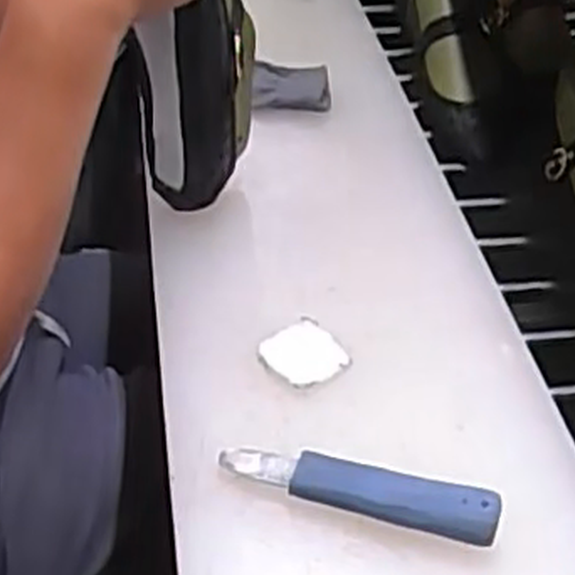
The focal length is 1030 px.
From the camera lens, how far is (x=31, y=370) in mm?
836

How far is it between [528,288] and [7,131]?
1.571 ft

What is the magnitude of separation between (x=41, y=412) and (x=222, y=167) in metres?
0.25

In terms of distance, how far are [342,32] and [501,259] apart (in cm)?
36.8

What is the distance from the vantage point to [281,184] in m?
0.85

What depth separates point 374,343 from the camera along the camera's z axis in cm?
69.1

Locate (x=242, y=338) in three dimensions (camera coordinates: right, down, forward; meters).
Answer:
(-0.029, 0.034, 0.678)

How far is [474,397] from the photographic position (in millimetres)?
643

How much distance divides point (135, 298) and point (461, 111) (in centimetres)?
38.4

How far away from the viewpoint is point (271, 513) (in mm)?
564

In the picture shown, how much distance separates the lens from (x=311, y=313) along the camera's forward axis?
700mm

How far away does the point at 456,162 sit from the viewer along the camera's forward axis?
98.5 cm

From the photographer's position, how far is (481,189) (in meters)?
0.96

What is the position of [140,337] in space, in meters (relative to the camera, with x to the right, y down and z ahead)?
(-0.160, 0.054, 1.119)

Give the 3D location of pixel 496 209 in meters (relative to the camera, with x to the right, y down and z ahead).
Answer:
(0.192, -0.071, 0.944)

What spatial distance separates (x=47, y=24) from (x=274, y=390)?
0.25 metres

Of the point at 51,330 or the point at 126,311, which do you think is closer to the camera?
the point at 51,330

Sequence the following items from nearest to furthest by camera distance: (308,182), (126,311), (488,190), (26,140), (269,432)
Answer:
(26,140) < (269,432) < (308,182) < (488,190) < (126,311)

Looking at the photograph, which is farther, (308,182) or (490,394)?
(308,182)

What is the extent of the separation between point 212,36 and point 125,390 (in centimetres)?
30.9

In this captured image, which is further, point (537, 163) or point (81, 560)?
point (537, 163)

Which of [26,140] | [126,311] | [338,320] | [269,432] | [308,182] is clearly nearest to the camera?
[26,140]

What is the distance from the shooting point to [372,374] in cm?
66.1
